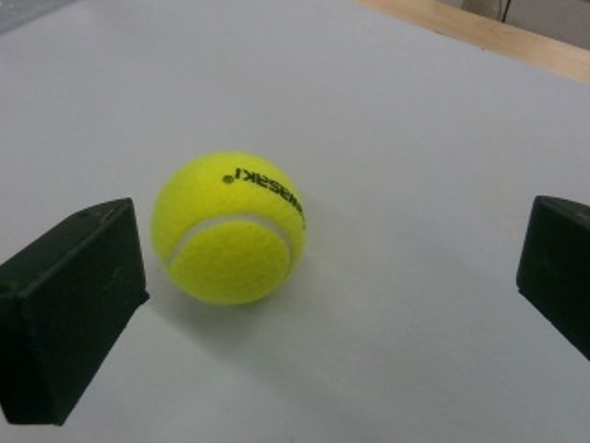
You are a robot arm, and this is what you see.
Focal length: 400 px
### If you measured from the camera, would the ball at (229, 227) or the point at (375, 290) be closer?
the ball at (229, 227)

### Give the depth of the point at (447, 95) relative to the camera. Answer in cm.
29.7 cm

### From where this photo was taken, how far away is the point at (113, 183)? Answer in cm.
23.5 cm

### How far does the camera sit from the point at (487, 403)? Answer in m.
0.169 m

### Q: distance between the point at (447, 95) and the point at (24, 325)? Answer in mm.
304 mm

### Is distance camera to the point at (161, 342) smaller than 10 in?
yes

